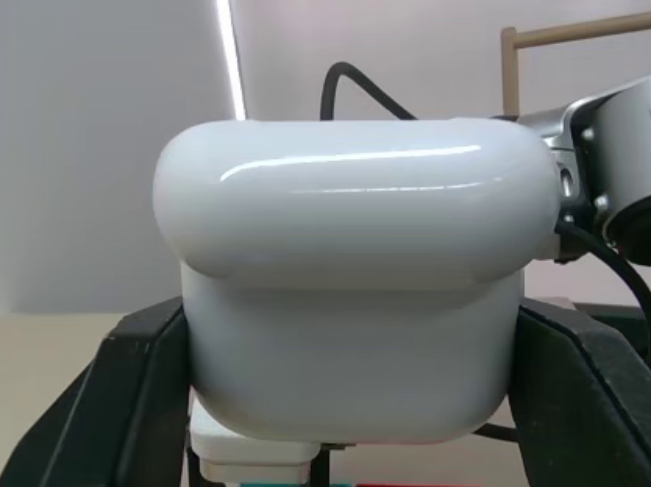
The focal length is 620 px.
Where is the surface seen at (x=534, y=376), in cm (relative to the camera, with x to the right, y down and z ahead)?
(2.9, 1.9, 8.7)

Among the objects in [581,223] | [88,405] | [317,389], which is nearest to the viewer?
[88,405]

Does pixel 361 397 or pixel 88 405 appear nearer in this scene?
pixel 88 405

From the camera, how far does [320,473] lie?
0.254 metres

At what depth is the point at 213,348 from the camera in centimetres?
8.9

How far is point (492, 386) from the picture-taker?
92 mm

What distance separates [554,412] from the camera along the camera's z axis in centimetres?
7.9

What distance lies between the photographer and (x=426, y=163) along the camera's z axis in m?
0.076

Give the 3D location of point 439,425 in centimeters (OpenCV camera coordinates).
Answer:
(1.7, 2.7, 9.2)

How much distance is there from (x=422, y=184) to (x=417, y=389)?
32mm

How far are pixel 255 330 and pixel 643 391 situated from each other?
0.049 m

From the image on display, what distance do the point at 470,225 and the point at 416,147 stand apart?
0.012 metres

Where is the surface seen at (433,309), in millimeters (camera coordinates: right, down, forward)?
(15, 9, 86)

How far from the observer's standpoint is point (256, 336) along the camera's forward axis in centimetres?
8.7

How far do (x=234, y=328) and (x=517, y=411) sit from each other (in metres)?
0.044

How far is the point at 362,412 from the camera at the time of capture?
9.1cm

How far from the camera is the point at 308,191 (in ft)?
0.247

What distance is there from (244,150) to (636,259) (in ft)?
0.716

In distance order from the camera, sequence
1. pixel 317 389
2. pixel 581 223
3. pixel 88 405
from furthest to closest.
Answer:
pixel 581 223, pixel 317 389, pixel 88 405

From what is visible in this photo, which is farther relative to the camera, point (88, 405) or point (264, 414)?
point (264, 414)

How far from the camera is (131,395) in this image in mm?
67
